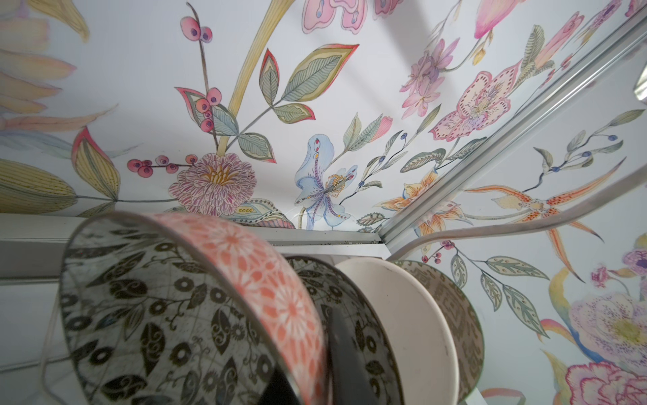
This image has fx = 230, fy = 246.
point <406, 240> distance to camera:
59.1 cm
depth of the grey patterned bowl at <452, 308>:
23.4 cm
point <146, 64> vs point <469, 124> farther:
Point <469, 124>
